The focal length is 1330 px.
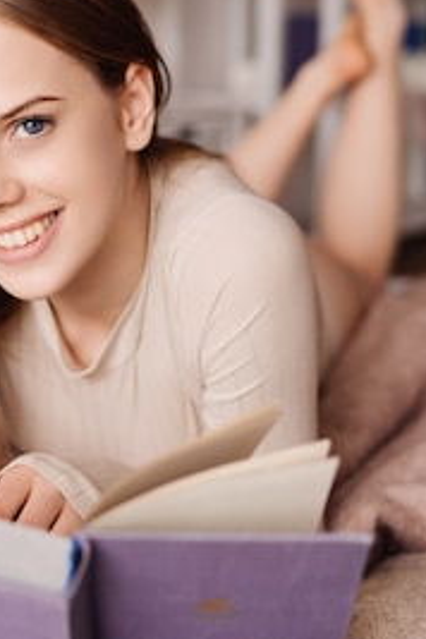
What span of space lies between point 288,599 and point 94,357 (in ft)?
1.32

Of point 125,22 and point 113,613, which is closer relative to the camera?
point 113,613

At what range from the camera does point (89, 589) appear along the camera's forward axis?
72 centimetres

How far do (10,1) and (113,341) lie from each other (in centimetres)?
32

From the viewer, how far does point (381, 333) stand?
1.57 m

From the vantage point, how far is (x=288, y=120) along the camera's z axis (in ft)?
6.18

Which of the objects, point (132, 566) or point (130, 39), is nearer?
point (132, 566)

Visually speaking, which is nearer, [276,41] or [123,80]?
[123,80]

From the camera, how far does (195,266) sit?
1036mm

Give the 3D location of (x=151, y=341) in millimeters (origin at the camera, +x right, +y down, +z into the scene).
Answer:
(-50, 17, 1098)

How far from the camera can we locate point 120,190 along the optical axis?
101cm

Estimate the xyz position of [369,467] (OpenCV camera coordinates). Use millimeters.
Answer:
(148, 139, 1299)

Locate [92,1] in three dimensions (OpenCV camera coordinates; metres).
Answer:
(-0.09, -0.23, 0.95)

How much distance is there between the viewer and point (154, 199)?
1104 mm

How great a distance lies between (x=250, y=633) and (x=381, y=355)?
29.6 inches

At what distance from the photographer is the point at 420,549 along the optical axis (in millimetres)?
1167

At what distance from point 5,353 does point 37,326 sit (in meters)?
0.04

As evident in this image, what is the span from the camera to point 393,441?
1.38 meters

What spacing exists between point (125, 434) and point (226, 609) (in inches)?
15.8

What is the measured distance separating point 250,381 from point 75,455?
0.72 feet

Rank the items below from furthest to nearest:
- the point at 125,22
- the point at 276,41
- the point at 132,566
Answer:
the point at 276,41
the point at 125,22
the point at 132,566

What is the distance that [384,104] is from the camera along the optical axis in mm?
1910

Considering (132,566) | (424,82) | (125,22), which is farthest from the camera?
(424,82)
